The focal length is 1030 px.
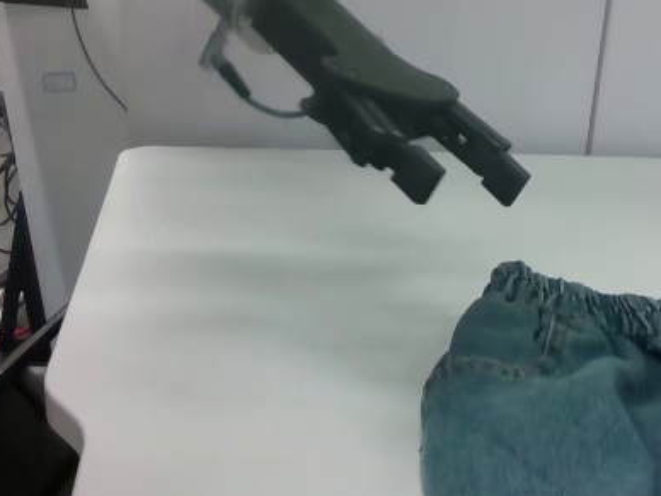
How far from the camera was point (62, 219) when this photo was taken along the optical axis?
180.5cm

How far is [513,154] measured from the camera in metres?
0.870

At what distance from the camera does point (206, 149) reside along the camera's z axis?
854 millimetres

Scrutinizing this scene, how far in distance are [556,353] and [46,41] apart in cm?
135.0

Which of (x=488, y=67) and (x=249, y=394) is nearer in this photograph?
(x=249, y=394)

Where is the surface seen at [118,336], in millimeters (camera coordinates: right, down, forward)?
(-106, 45, 532)

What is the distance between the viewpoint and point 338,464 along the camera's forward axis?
42.7cm

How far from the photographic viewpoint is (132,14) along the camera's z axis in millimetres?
820

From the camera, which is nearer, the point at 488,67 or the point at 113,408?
the point at 113,408

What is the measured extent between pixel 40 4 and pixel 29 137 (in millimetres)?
226

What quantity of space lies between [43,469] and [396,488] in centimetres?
29.2

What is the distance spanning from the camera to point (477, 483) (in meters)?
0.395

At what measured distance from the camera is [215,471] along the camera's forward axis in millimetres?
422

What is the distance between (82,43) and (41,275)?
0.426m

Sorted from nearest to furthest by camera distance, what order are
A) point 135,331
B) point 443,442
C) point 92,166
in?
point 443,442, point 135,331, point 92,166

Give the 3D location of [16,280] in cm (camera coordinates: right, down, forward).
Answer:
(-56.1, 5.8, 193.1)

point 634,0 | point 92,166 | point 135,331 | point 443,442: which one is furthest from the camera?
point 92,166

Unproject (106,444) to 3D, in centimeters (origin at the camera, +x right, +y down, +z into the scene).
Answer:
(-9.2, 8.1, 44.1)

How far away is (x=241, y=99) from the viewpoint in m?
0.847

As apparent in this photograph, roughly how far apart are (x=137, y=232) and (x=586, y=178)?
362 millimetres

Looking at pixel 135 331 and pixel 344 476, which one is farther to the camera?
pixel 135 331

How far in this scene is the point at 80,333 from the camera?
1.758 feet

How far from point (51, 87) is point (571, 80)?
1073 millimetres
